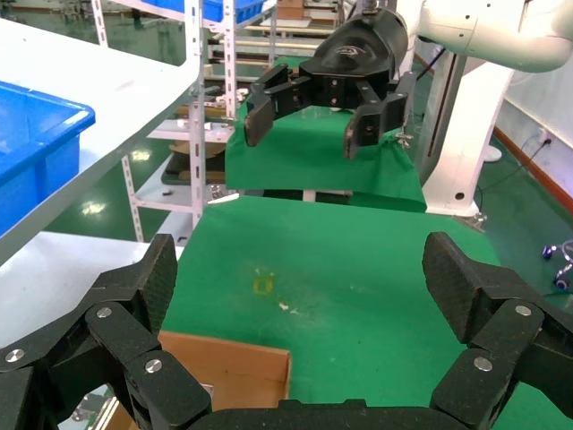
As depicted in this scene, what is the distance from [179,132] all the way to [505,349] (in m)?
1.411

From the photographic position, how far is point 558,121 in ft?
10.422

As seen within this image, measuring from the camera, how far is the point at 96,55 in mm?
683

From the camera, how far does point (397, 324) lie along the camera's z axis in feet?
2.030

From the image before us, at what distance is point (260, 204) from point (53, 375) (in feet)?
2.612

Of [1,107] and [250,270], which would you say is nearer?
[1,107]

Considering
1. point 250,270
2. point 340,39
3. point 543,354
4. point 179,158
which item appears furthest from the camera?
point 179,158

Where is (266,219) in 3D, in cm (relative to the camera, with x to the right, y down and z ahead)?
(-4.4, 1.1, 83.3)

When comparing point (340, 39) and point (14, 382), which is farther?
point (340, 39)

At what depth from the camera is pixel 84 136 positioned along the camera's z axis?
461mm

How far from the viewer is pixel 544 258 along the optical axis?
242.7cm

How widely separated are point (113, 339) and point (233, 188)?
55.84 inches

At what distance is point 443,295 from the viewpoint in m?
0.138

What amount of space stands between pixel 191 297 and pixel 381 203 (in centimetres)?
96.8

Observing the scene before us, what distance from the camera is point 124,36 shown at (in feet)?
14.011

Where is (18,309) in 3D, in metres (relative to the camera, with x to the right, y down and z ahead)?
(-0.506, 0.178, 0.709)

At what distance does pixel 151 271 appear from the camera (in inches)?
4.77

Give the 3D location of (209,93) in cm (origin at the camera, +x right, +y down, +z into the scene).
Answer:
(-35.8, -56.6, 181.0)

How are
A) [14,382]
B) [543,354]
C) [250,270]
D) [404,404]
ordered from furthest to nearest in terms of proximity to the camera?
[250,270]
[404,404]
[543,354]
[14,382]

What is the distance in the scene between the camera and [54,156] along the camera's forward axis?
33.0 cm

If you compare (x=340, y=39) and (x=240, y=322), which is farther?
(x=240, y=322)

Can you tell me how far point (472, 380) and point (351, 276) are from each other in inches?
24.96

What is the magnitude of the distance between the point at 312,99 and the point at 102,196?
234.5 cm
